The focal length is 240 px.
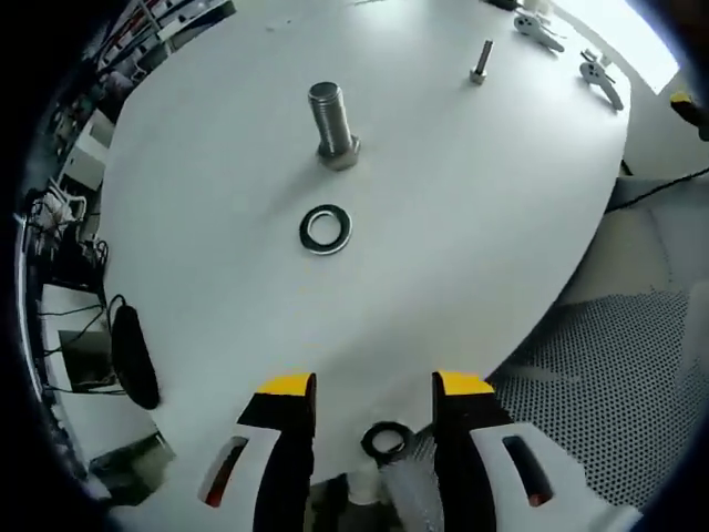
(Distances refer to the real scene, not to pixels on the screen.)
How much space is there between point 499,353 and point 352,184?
0.521 ft

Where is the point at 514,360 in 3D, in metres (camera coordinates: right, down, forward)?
(0.105, 0.065, 0.139)

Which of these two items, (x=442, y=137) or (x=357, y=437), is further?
(x=442, y=137)

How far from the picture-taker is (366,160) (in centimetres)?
16.4

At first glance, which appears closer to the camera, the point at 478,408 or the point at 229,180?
the point at 478,408

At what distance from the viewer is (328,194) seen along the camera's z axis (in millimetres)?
160

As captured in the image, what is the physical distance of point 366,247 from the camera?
15.4cm

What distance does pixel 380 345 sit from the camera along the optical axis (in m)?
0.14

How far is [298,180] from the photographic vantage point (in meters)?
0.16

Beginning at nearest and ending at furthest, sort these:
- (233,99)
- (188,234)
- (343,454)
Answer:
1. (343,454)
2. (188,234)
3. (233,99)

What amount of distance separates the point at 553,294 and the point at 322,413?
0.638 feet

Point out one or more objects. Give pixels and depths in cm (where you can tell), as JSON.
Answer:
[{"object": "perforated grey chair seat", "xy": [604, 377]}, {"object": "thick threaded stud", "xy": [329, 122], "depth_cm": 11.9}, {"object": "small black ring", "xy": [384, 441]}, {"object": "washer", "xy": [325, 228], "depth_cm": 15.6}, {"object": "thinner bolt", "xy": [481, 61]}, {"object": "white desk", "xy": [465, 222], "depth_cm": 15.4}]

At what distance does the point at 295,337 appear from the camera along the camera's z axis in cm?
14.7

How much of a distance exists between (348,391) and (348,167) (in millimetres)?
158

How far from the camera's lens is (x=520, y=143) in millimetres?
164

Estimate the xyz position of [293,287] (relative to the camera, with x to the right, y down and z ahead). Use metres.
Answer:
(-0.052, 0.011, 0.151)

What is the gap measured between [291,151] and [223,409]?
0.724ft

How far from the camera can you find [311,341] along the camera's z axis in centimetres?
14.6
